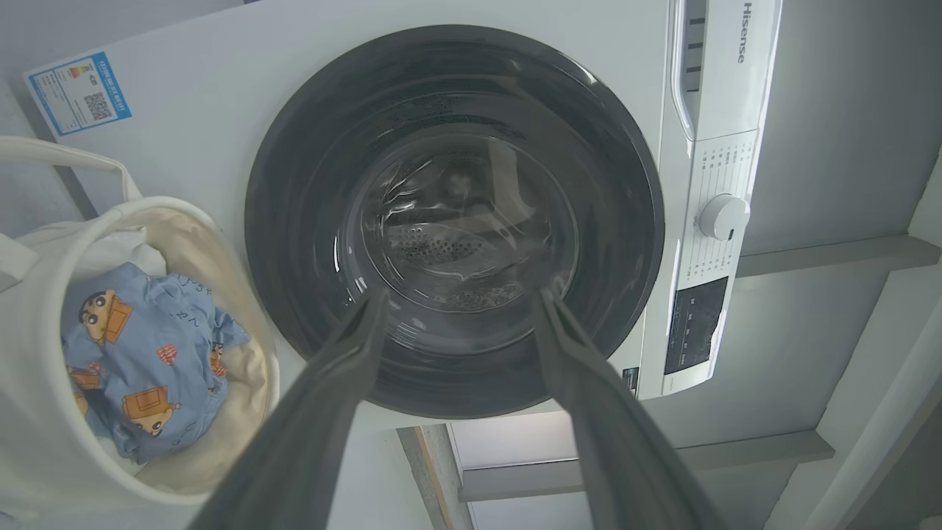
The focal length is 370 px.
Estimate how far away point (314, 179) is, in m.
0.400
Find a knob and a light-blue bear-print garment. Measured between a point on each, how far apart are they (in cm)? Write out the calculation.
Knob: at (724, 216), depth ≈ 42.2 cm
Light-blue bear-print garment: at (149, 333), depth ≈ 35.0 cm
Difference across the image ≈ 62.8 cm
Depth difference = 42.2 − 35.0 = 7.2 cm
Straight-line distance = √(difference across the image² + depth difference²) = √(62.8² + 7.2²) = 63.2 cm
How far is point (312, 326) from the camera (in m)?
0.460
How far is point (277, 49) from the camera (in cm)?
35.5
